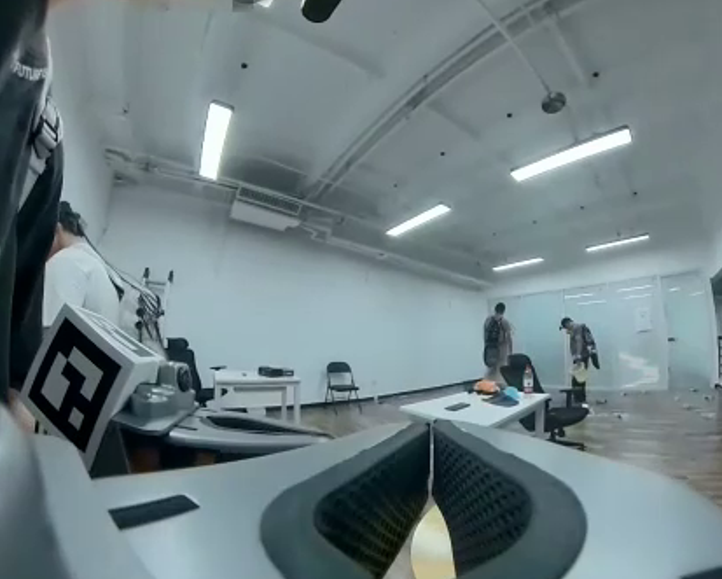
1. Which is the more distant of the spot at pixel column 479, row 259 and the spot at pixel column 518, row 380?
The spot at pixel column 479, row 259.
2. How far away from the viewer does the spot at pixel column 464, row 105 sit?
About 2.46 m.
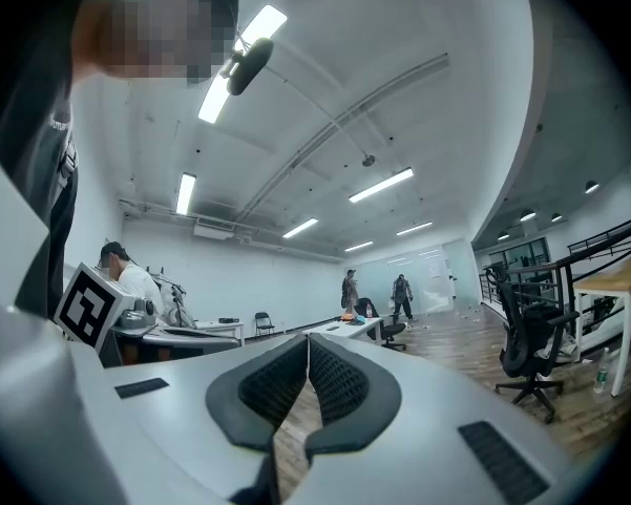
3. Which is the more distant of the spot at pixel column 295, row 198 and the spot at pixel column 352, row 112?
The spot at pixel column 295, row 198.
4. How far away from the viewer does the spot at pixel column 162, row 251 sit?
About 3.06 m.
